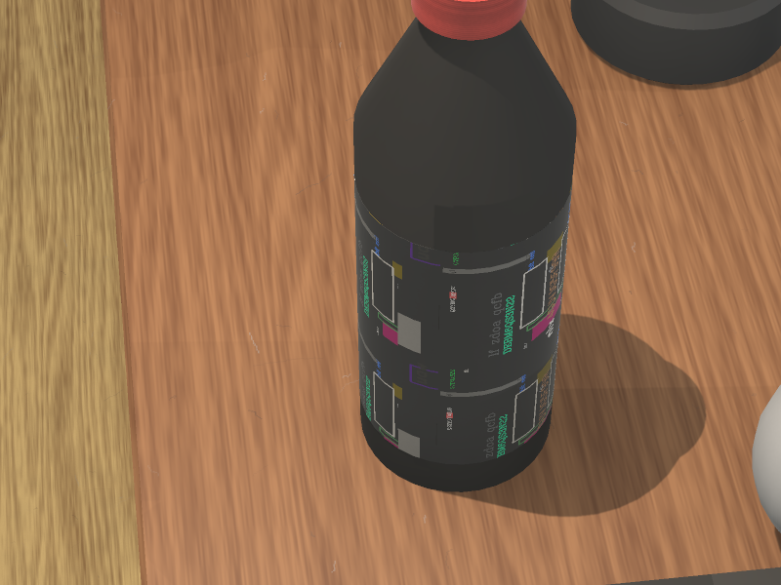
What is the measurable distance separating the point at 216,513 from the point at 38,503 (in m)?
1.126

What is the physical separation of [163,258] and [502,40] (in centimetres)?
21.7

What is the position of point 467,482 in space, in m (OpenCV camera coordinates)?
(0.024, 0.059, 0.653)

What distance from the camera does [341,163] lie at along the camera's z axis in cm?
75.0

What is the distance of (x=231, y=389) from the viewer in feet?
2.242

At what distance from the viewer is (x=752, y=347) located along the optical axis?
0.694 m

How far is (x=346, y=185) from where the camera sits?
29.23 inches

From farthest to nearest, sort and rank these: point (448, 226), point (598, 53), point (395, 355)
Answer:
point (598, 53), point (395, 355), point (448, 226)

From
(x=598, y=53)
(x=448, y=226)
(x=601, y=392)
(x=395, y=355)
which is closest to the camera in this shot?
(x=448, y=226)

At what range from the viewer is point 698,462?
2.177 feet

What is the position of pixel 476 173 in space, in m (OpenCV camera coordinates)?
(0.023, -0.032, 0.552)

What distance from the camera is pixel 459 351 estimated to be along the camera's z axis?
60.3 cm

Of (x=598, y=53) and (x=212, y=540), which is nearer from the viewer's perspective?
(x=212, y=540)

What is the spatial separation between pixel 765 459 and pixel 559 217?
0.098 meters

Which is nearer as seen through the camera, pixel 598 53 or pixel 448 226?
pixel 448 226

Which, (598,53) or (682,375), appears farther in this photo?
(598,53)

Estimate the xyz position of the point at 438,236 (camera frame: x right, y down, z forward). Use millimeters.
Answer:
(13, -15, 567)

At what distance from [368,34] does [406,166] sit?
0.246 meters

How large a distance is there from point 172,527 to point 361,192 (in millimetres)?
135

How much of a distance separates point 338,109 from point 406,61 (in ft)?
0.718

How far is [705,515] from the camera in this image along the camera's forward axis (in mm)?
651

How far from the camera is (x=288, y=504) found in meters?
0.654

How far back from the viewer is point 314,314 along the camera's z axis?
0.704 metres
